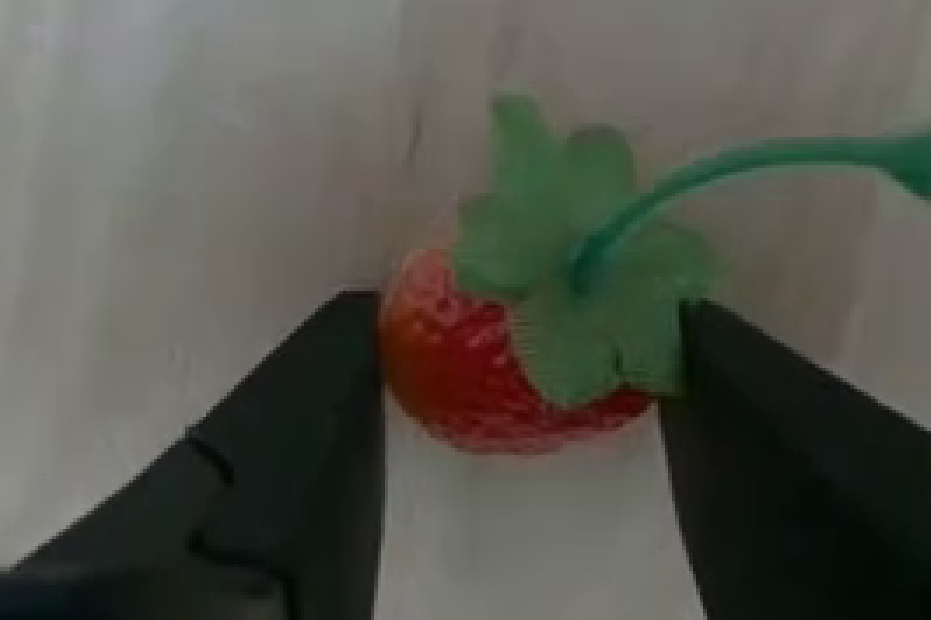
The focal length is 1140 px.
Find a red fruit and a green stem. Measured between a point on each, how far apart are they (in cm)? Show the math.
Red fruit: at (456, 380), depth ≈ 9.7 cm
Green stem: at (908, 155), depth ≈ 10.7 cm
Gap in the image plane ≈ 4.7 cm
Depth gap = 10.7 - 9.7 = 1.0 cm
Distance = sqrt(gap in the image plane^2 + depth gap^2) = sqrt(4.7^2 + 1.0^2) = 4.8 cm
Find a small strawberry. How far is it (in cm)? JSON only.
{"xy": [526, 320], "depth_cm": 9.6}
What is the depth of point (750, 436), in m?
0.082
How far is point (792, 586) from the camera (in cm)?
7.6
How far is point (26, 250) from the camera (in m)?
0.113
